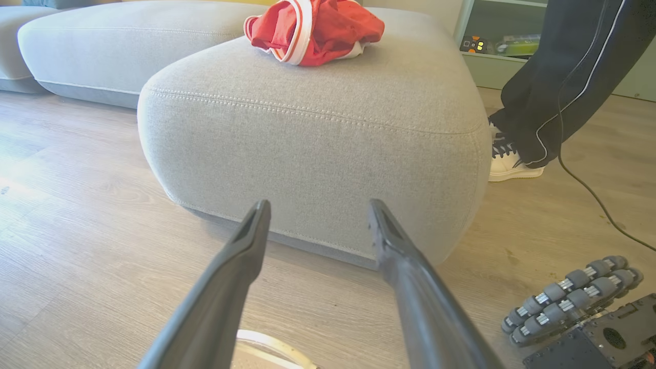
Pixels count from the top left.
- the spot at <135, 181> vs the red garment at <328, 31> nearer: the red garment at <328, 31>
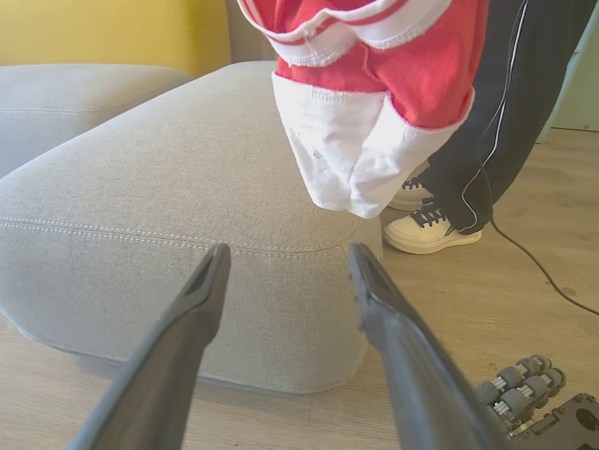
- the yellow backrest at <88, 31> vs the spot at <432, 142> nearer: the spot at <432, 142>
